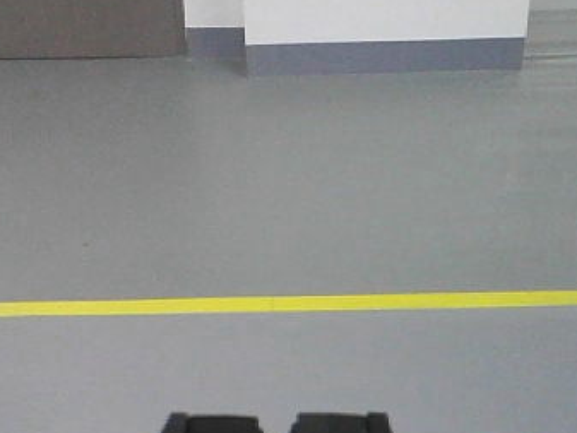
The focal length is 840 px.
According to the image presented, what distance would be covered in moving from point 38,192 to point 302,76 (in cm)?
108.4

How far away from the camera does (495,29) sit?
2.884 metres

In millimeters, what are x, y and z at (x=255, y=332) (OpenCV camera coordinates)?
(-63, 225, 1634)

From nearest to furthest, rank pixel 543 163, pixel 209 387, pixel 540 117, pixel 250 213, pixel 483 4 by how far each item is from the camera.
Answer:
1. pixel 209 387
2. pixel 250 213
3. pixel 543 163
4. pixel 540 117
5. pixel 483 4

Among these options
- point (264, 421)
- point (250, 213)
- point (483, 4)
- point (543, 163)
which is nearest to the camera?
point (264, 421)

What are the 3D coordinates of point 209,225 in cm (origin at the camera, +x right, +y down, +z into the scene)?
(-18.8, 2.1, 202.8)

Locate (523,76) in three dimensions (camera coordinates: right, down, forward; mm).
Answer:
(774, -462, 2851)

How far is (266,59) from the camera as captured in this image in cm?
293.4

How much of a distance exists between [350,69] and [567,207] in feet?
3.675

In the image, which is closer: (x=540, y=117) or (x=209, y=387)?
(x=209, y=387)

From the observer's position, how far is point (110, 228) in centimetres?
203.7

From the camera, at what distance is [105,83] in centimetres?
294.2

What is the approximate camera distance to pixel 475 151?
2347 millimetres

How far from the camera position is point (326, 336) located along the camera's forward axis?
161.5 cm

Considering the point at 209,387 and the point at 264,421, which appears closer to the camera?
the point at 264,421

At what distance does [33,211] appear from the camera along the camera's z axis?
6.977 feet

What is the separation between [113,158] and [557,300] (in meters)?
1.280

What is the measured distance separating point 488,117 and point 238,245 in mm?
1008

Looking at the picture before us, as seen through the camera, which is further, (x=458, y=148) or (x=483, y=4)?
(x=483, y=4)

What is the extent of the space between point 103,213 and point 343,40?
3.865ft

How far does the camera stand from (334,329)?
1.637m

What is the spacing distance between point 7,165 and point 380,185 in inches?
40.93

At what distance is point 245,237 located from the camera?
1.970 m
